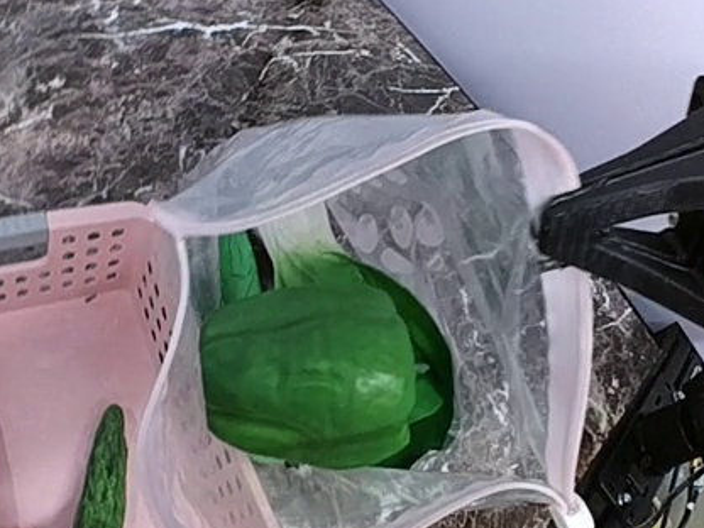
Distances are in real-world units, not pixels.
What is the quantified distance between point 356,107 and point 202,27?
0.178 metres

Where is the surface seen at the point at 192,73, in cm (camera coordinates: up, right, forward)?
(17.4, -14.8, 50.0)

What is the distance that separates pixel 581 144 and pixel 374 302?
0.553 m

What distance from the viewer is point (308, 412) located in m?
0.213

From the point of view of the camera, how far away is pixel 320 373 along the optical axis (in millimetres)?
213

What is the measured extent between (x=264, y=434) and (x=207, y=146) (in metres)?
0.305

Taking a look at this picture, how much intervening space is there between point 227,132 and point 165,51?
0.110 metres

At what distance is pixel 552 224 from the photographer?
5.94 inches

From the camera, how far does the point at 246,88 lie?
0.520 metres

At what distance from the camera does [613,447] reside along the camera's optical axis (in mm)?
498

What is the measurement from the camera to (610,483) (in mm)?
468

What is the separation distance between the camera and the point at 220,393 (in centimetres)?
22.4

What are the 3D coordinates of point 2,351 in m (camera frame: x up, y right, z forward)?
(-0.050, -0.215, 0.309)

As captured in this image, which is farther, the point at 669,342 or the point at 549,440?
the point at 669,342

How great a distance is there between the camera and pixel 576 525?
0.167 meters

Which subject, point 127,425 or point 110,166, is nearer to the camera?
point 127,425

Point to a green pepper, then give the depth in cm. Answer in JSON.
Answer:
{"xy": [320, 373], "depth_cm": 21.3}

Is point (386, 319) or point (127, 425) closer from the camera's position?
point (386, 319)
